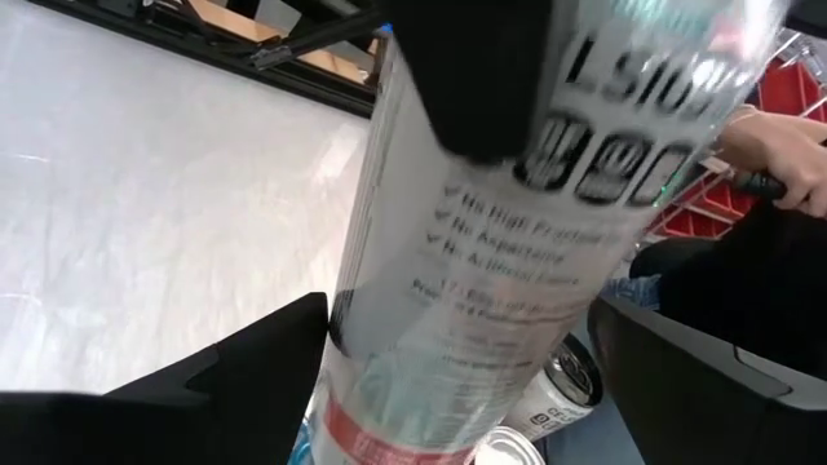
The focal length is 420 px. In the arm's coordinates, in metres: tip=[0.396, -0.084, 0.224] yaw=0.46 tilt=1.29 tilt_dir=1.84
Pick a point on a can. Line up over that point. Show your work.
Can: pixel (564, 392)
Where the gripper would land: below the image
Gap right in the image: about 0.144 m
Gap up in the image: about 0.060 m
Image right, in the arm's axes = (cos(yaw), sin(yaw)) = (cos(0.46), sin(0.46)) = (0.896, 0.444)
Image up, in the arm's axes = (-sin(yaw), cos(yaw)) = (-0.444, 0.896)
Move = gap right * image right + gap up * image up = 0.144 * (0.896, 0.444) + 0.060 * (-0.444, 0.896) = (0.102, 0.118) m
Goal = tip + move = (0.396, -0.084) + (0.102, 0.118) = (0.498, 0.034) m
Length of the move = sqrt(0.102^2 + 0.118^2) = 0.156 m
Lined up before moving (within 0.02 m)? 0.156 >= 0.02, so no
